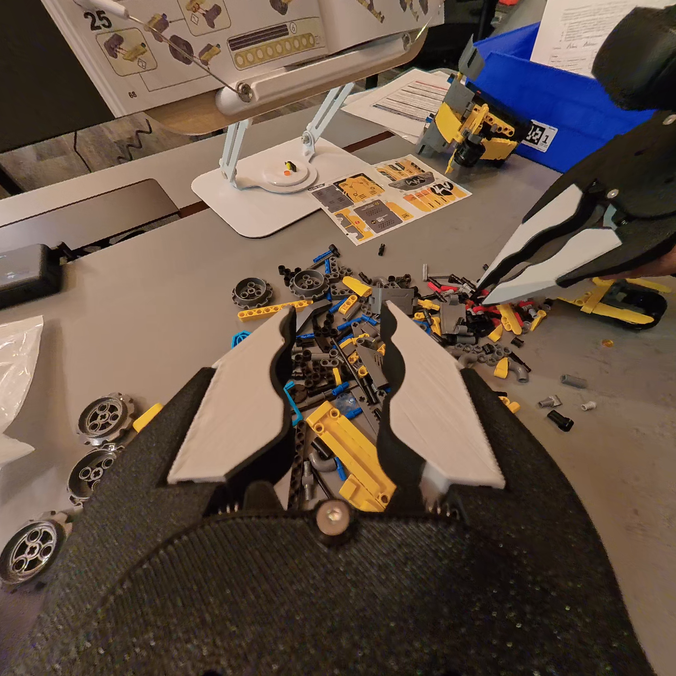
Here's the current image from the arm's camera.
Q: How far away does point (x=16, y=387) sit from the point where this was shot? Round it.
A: 21 centimetres
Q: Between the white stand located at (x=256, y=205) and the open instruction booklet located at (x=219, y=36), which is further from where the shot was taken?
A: the white stand
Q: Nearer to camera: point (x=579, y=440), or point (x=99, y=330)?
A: point (x=579, y=440)
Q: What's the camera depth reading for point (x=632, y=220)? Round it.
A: 18 centimetres
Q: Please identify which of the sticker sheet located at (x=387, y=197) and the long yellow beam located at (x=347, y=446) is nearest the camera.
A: the long yellow beam
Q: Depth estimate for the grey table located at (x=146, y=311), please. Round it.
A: 28 centimetres
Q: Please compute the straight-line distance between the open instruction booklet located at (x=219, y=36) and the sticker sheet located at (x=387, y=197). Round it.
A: 24 centimetres
